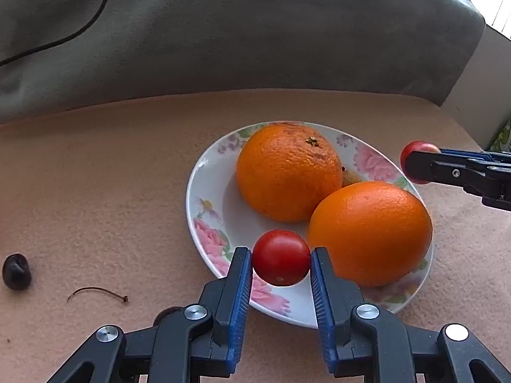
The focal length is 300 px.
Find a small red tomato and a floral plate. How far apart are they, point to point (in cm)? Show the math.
Small red tomato: pixel (280, 252), depth ~ 11.5 cm
Floral plate: pixel (221, 224), depth ~ 18.5 cm
Offset across the image ~ 3.8 cm
Depth offset = 18.5 - 11.5 = 7.0 cm
Total distance = sqrt(offset across the image**2 + depth offset**2) = sqrt(3.8**2 + 7.0**2) = 8.0 cm
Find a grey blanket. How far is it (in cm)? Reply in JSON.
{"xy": [213, 5], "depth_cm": 21.5}
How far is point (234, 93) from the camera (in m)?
0.300
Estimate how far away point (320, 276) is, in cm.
10.0
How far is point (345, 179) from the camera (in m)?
0.226
